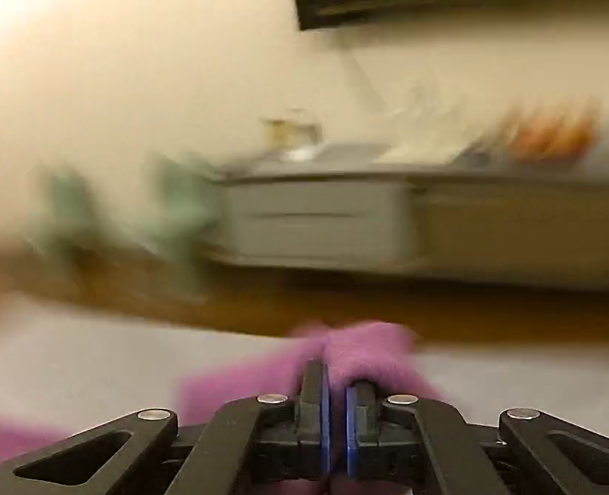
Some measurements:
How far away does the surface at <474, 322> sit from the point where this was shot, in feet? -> 5.0
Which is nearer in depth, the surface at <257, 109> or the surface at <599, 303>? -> surface at <599, 303>
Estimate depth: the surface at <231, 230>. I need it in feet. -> 6.1
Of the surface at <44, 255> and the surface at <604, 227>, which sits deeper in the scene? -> surface at <44, 255>
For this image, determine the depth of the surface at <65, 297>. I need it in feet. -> 7.7
